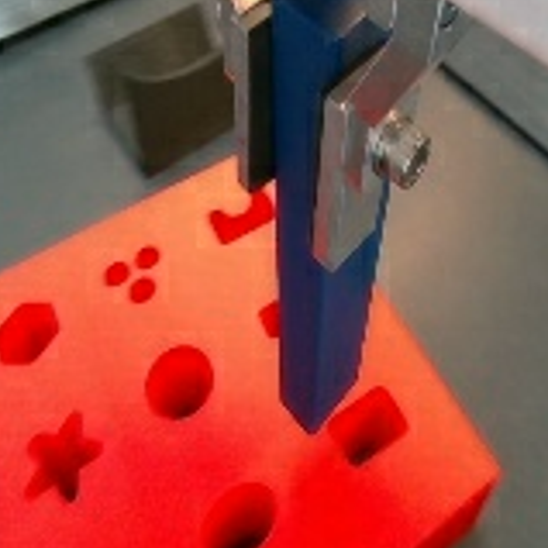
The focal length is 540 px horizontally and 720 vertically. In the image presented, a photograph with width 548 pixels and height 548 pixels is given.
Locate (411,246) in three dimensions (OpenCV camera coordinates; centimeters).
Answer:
(10.3, -1.5, 40.7)

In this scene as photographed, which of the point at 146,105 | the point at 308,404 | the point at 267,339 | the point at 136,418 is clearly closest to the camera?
the point at 308,404

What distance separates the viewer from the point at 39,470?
0.266 meters

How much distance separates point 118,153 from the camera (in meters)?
0.470

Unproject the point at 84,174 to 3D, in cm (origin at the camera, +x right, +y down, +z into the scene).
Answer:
(-16.0, -6.3, 45.6)

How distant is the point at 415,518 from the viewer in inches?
9.85

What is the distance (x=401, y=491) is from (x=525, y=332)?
16.1cm

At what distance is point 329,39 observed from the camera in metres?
0.112

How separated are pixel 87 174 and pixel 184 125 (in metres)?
0.088

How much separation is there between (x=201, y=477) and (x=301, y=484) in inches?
1.93

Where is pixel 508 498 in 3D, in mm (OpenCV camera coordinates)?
(135, 97, 305)

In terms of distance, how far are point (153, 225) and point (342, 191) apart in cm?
24.9

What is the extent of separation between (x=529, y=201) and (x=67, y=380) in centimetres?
35.5

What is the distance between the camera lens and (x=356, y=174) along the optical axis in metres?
0.114

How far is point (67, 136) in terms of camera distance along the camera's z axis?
1.587ft

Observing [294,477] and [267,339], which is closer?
[294,477]

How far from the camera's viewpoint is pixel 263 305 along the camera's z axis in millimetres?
316

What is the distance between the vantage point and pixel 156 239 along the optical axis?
0.345 m

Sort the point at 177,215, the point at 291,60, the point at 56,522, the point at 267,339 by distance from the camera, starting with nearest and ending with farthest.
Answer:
the point at 291,60, the point at 56,522, the point at 267,339, the point at 177,215

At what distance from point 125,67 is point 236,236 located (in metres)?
0.213

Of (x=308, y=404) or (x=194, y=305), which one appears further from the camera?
(x=194, y=305)

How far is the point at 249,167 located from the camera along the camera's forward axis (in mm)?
143

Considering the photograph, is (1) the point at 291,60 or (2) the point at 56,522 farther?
(2) the point at 56,522
